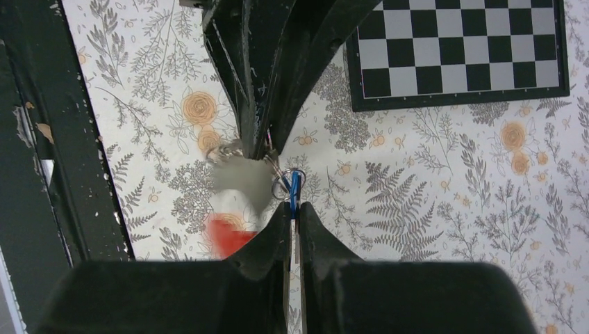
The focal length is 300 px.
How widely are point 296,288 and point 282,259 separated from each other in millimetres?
39

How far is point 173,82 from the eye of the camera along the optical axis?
348 millimetres

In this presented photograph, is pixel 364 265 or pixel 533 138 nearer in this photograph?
pixel 364 265

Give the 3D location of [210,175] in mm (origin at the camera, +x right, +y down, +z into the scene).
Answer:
(-103, 5, 355)

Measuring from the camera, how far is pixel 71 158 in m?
0.33

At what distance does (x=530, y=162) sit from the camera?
426mm

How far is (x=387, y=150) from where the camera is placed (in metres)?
0.39

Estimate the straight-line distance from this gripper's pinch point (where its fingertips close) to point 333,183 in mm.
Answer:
235

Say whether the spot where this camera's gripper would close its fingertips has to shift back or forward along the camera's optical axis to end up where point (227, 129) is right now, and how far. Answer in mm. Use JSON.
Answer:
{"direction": "forward", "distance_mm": 209}

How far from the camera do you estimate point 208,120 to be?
35.4 cm

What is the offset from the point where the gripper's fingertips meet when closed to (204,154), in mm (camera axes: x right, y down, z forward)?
(-109, -37, 205)

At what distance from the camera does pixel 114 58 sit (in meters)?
0.34

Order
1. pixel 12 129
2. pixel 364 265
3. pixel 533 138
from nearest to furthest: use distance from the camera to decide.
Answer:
1. pixel 364 265
2. pixel 12 129
3. pixel 533 138

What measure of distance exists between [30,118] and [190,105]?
16.9 centimetres

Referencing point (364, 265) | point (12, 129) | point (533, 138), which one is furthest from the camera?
point (533, 138)

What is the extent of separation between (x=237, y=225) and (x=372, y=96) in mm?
226

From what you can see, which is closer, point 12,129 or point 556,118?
point 12,129

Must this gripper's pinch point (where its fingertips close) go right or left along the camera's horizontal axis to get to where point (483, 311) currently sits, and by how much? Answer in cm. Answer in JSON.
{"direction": "right", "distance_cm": 2.0}

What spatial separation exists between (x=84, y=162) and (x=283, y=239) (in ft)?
1.09

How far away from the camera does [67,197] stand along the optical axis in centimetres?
32.9

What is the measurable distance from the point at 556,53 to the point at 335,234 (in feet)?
1.28

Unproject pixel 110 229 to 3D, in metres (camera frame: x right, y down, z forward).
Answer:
(-0.211, 0.067, 0.337)

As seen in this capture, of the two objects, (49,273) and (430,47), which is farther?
(430,47)

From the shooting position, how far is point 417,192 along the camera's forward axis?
15.67 inches

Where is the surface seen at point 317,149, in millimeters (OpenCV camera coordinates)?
(25, -26, 376)

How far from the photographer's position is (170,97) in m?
0.35

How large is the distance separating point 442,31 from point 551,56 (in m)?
0.17
